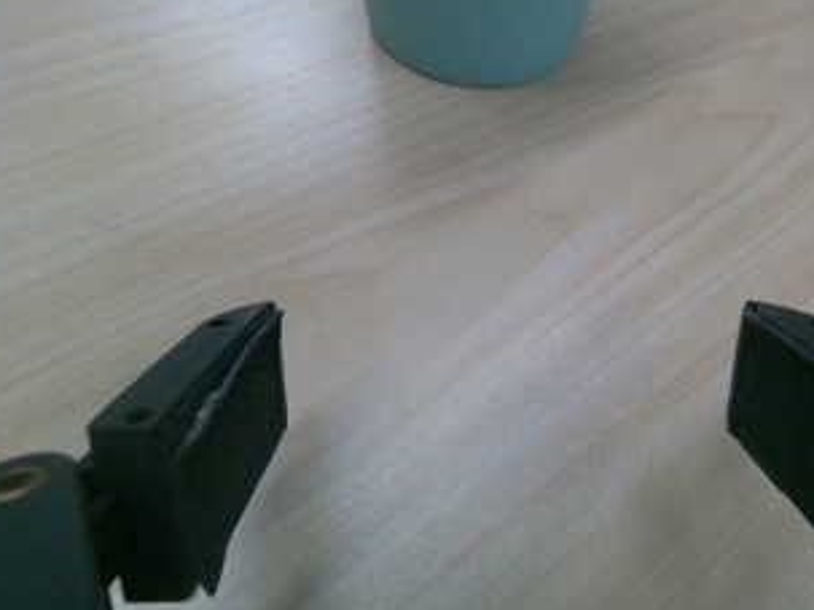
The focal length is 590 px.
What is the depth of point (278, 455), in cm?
11.6
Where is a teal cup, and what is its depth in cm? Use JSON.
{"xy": [479, 30], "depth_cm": 15.8}
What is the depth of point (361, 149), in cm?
15.9
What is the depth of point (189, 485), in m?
0.07
